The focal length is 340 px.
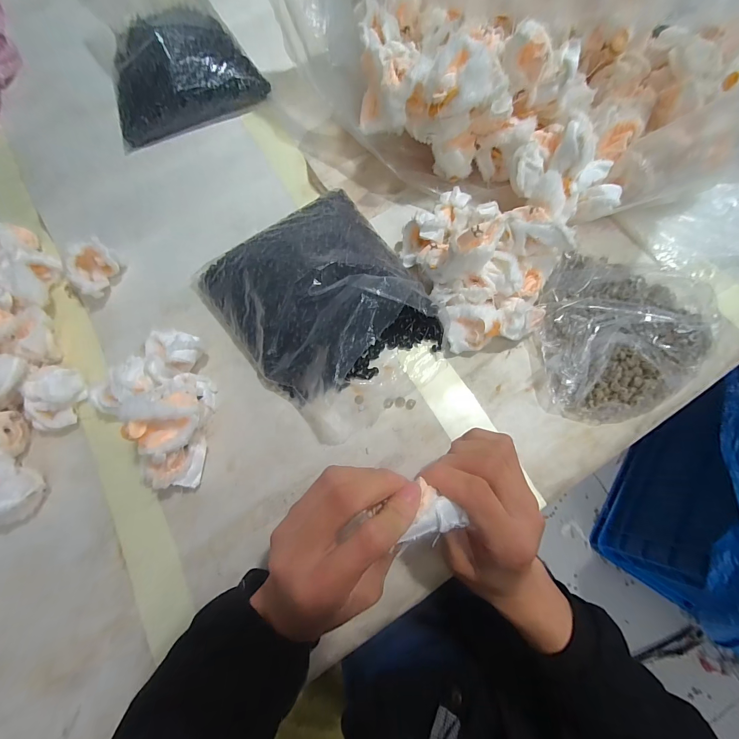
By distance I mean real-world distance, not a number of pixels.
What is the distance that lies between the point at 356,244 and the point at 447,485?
0.26 m

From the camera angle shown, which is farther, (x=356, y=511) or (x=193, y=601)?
(x=193, y=601)

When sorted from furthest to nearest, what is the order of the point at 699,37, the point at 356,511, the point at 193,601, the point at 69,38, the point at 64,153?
the point at 69,38 > the point at 64,153 > the point at 699,37 > the point at 193,601 > the point at 356,511

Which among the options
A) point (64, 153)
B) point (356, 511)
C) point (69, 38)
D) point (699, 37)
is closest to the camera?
point (356, 511)

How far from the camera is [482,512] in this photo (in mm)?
201

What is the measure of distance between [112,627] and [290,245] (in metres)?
0.37

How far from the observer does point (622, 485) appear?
922mm

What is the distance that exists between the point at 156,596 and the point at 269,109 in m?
0.57

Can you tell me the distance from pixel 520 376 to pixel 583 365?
5.7 cm

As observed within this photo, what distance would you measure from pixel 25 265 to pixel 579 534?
1.24 meters

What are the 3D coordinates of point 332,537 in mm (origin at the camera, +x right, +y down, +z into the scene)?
(-20, 92, 185)

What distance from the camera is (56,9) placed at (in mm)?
485

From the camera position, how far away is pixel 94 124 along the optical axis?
45.7 cm

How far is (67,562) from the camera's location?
0.30 meters

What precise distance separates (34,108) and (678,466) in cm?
139.5

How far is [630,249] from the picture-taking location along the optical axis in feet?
1.28

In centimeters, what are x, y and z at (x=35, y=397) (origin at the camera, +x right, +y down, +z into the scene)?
(-31.5, 2.6, 31.9)

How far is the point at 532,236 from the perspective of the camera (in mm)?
320

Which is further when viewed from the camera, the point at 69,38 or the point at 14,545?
the point at 69,38

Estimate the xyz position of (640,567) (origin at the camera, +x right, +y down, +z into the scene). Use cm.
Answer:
(64.5, 47.2, 80.8)

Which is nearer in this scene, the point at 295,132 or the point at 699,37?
the point at 699,37

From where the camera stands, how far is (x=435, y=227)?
0.35 meters

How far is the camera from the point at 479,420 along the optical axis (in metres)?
0.33
